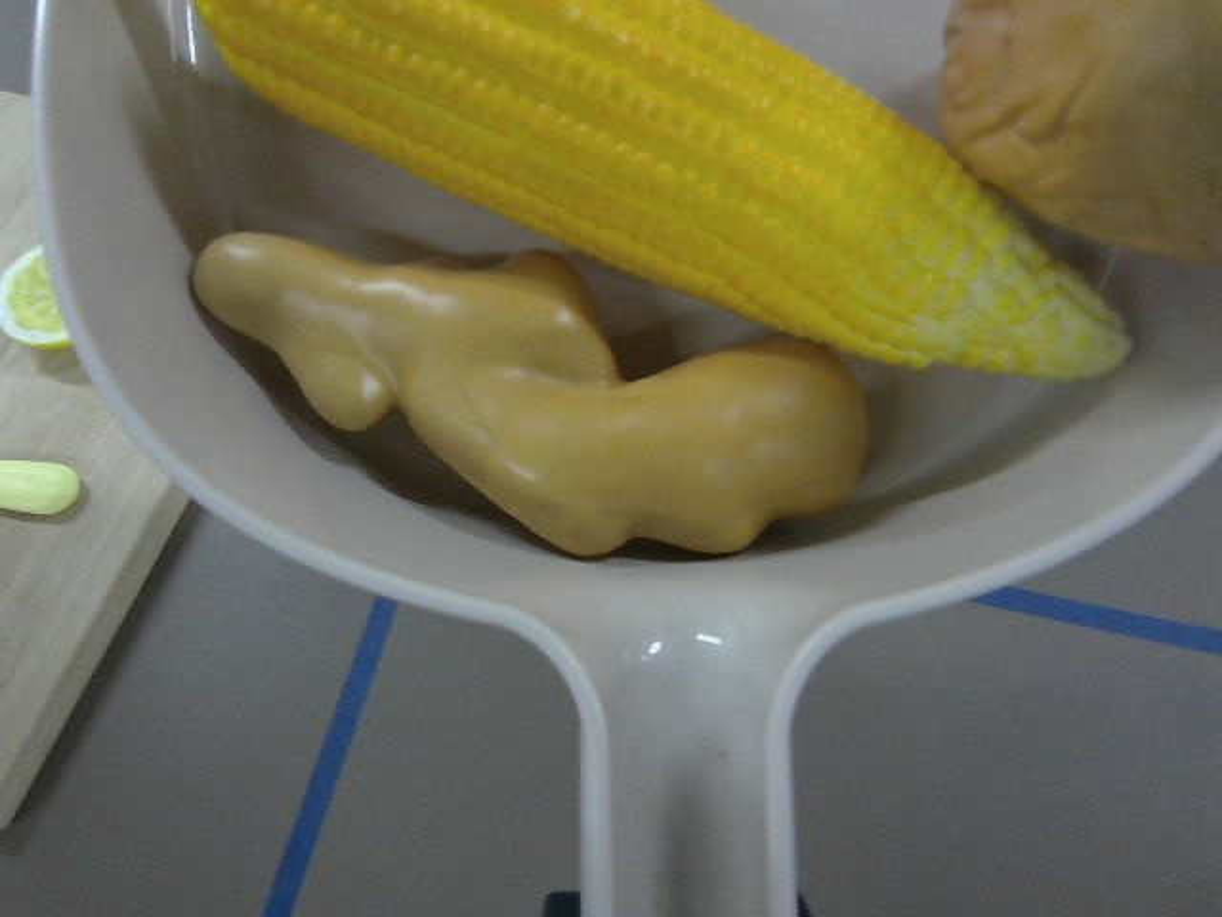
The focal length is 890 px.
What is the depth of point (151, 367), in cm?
15.4
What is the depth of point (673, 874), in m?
0.121
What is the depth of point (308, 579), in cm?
36.3
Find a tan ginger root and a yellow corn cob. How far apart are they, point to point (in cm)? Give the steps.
Tan ginger root: pixel (715, 447), depth: about 15.7 cm
Yellow corn cob: pixel (642, 132), depth: about 15.3 cm
Difference across the image: about 5.6 cm
Depth difference = 15.7 - 15.3 = 0.4 cm
Distance = sqrt(difference across the image^2 + depth difference^2) = sqrt(5.6^2 + 0.4^2) = 5.6 cm
